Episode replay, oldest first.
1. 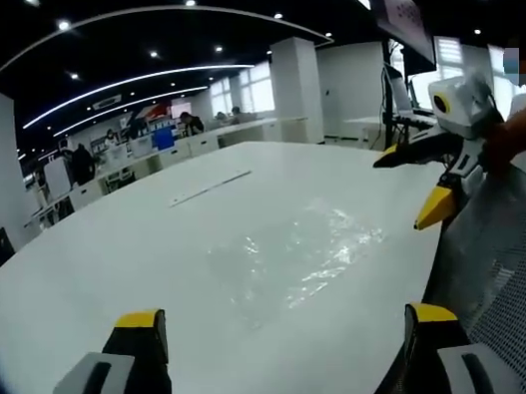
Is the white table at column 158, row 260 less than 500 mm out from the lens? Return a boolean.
True
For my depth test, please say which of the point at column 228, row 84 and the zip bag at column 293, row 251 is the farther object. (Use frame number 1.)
point at column 228, row 84
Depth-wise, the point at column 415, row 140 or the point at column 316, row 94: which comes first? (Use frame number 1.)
point at column 415, row 140
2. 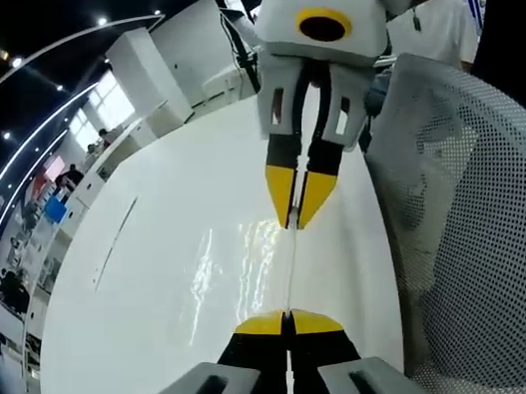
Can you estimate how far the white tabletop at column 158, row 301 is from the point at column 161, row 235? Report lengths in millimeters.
140
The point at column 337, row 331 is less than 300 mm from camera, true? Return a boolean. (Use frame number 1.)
True
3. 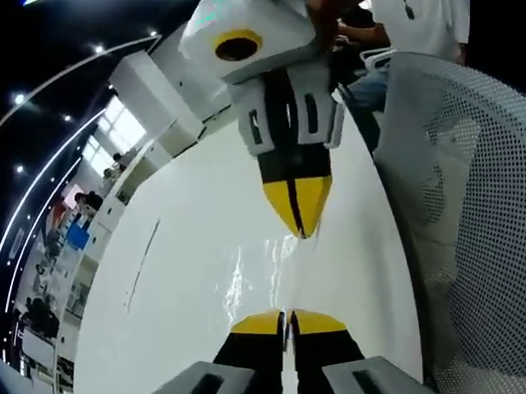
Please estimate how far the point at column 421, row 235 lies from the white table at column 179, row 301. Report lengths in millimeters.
390
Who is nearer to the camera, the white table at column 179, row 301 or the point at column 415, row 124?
point at column 415, row 124
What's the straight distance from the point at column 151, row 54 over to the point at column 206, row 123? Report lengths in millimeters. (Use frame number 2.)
4522
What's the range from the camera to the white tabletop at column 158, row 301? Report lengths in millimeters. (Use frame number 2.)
265
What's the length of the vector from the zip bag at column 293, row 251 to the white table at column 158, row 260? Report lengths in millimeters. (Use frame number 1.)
241
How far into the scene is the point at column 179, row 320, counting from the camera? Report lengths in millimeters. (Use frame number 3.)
298
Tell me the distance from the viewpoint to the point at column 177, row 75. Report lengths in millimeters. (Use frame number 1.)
5574
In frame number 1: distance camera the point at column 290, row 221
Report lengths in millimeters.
391
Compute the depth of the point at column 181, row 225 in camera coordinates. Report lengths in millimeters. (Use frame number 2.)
364
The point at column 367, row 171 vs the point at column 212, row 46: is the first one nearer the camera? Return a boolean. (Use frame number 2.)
True
